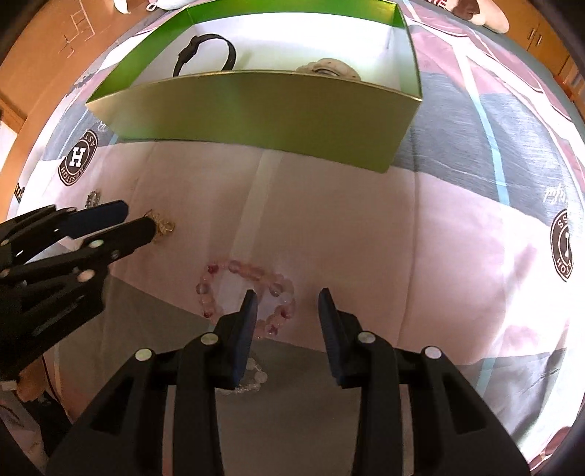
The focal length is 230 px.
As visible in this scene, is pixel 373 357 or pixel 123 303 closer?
pixel 373 357

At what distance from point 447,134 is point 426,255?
117 millimetres

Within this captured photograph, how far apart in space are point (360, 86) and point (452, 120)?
14.9cm

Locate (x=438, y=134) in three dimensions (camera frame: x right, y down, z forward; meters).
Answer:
(0.127, -0.090, 0.152)

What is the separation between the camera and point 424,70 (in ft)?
0.57

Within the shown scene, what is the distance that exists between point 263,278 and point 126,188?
15.5 cm

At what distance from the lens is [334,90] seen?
3.56 inches

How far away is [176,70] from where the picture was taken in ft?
0.46

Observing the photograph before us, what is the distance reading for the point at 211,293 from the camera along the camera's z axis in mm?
136

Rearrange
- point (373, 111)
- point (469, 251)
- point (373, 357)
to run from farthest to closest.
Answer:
point (469, 251)
point (373, 111)
point (373, 357)

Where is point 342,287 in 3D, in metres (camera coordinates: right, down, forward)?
(0.030, 0.029, 0.131)

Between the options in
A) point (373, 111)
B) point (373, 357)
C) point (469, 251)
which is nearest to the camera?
point (373, 357)

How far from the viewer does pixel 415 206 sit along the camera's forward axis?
0.456 ft

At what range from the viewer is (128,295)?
0.458 feet

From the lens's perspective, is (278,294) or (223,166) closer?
(278,294)

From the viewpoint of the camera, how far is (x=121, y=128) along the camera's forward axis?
0.16 m

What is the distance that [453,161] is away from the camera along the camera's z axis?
0.14 meters

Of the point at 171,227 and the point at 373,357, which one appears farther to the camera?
the point at 171,227

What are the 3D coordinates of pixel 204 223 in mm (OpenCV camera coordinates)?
(-61, -10, 149)

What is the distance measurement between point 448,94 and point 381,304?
0.23 metres

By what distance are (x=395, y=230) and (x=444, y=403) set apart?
110mm

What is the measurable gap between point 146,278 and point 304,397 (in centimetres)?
13.8

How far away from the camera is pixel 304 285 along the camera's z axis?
0.436 ft
